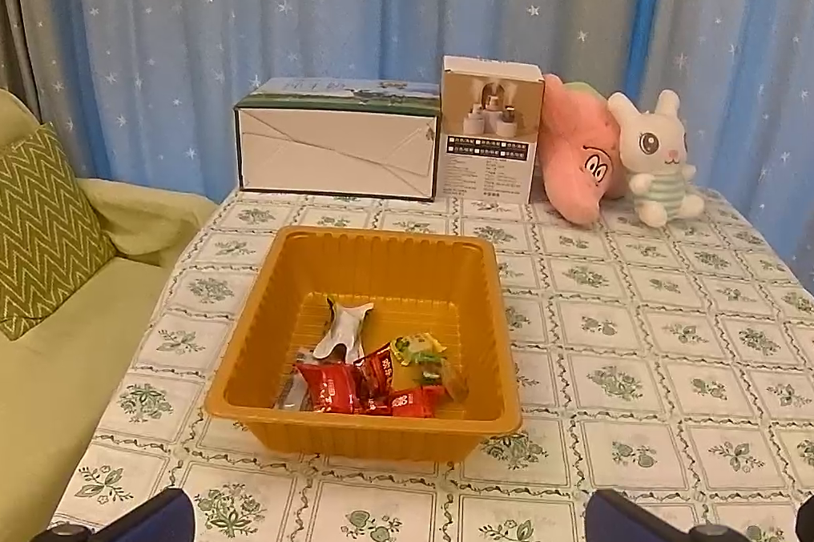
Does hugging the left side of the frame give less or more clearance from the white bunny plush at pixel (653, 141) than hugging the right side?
More.

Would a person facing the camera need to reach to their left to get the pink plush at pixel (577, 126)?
Yes.

